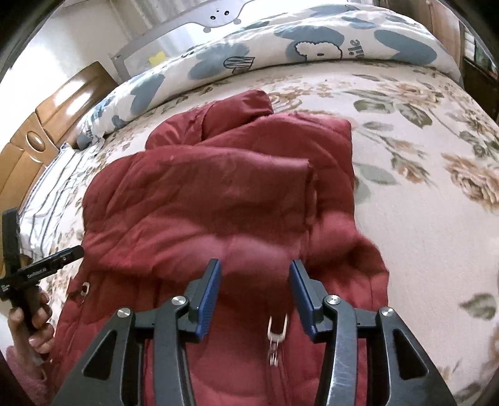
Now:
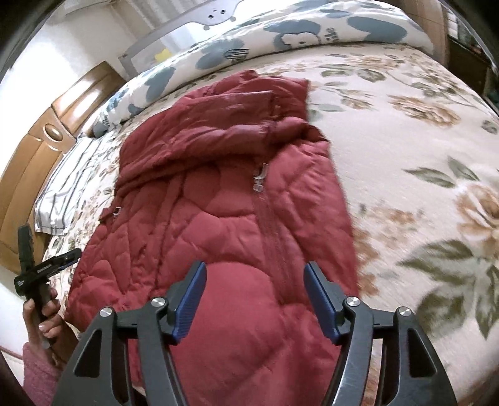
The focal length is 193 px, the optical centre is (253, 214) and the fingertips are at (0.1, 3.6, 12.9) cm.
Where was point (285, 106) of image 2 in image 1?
[323, 184]
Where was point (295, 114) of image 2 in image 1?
[338, 206]
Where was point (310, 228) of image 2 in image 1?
out of view
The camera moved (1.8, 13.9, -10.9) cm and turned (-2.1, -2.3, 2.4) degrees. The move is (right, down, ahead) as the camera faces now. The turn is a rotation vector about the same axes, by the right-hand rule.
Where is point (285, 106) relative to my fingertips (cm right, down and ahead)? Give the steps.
Same point in image 1: (323, 184)
Lens distortion: too large to triangulate
Depth ≈ 27.2 cm
Right of the camera ≈ 5.2 cm
Down from the camera ≈ -17.4 cm
From the fingertips = (right, down, depth) - fingertips = (5.2, -17.4, 27.2) - (0.1, 3.6, 12.9) = (5.1, -21.0, 14.3) cm
Would the fingertips close on that exact spot? no
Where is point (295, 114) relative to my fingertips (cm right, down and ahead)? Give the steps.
Same point in image 1: (338, 206)
Lens distortion: too large to triangulate
Depth ≈ 26.9 cm
Right of the camera ≈ 6.6 cm
Down from the camera ≈ -15.7 cm
From the fingertips = (right, down, depth) - fingertips = (6.6, -15.7, 26.9) - (0.1, 3.6, 12.9) = (6.5, -19.3, 14.0) cm
Would the fingertips close on that exact spot? no
